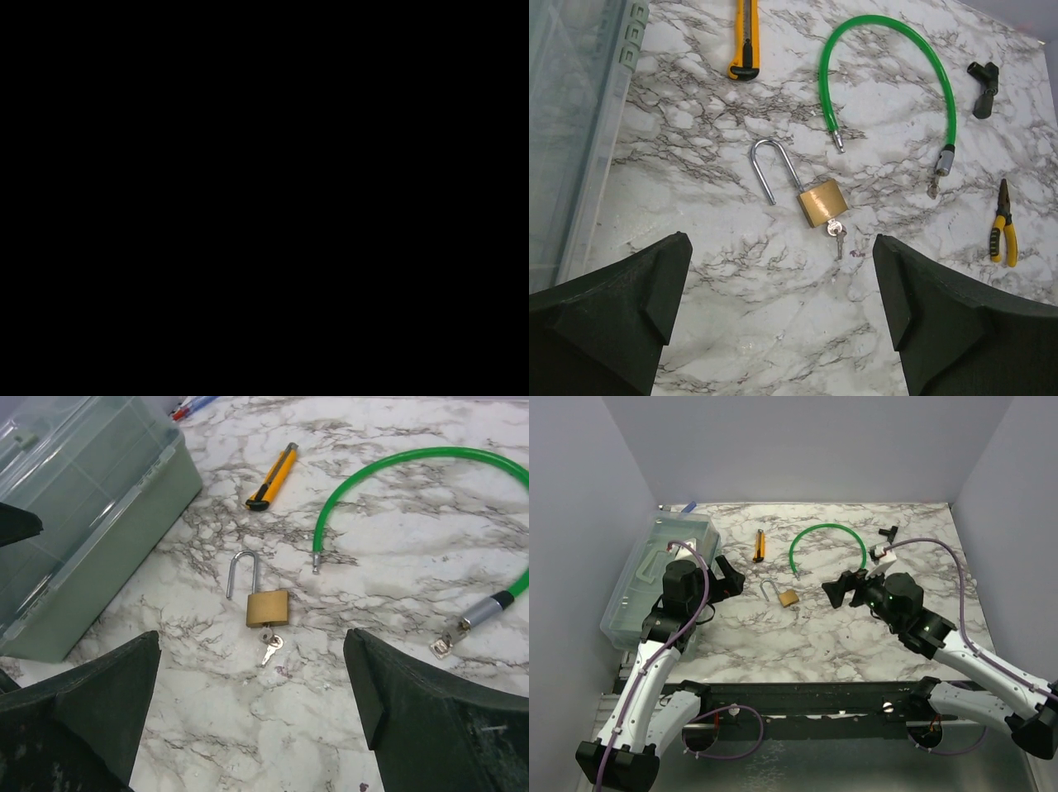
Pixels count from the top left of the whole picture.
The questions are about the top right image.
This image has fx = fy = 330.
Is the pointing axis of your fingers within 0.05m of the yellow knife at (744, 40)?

no

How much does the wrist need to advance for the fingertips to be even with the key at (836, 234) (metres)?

0.158m

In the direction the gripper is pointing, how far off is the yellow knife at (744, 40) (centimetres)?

32.5cm

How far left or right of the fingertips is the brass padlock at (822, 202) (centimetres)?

right: 4.0cm

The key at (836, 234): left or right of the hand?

right

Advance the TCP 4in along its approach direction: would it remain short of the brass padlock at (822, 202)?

yes

